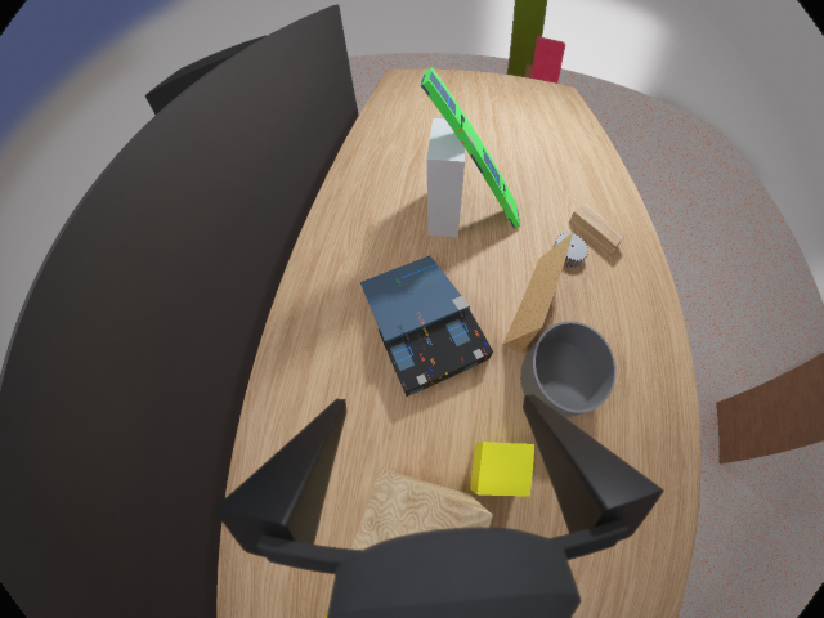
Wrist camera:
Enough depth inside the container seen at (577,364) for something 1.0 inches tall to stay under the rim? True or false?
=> true
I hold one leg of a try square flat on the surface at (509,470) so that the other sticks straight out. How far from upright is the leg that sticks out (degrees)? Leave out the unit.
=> 0
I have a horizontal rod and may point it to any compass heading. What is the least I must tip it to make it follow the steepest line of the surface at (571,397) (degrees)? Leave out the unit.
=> 0
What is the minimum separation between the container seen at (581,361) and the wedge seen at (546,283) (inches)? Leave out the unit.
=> 0.2
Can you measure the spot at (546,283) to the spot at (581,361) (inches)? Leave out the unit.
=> 4.2
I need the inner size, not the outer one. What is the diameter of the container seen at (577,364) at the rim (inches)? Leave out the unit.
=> 3.8
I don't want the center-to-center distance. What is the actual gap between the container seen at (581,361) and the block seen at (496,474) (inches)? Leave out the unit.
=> 1.7
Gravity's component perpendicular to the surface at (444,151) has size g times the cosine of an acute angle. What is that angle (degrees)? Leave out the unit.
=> 0
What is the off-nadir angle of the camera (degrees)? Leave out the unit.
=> 27
